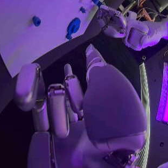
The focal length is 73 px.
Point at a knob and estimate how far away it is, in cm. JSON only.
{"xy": [73, 27], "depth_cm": 23.9}
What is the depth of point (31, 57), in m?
0.171
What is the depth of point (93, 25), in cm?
42.9
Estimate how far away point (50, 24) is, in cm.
15.0
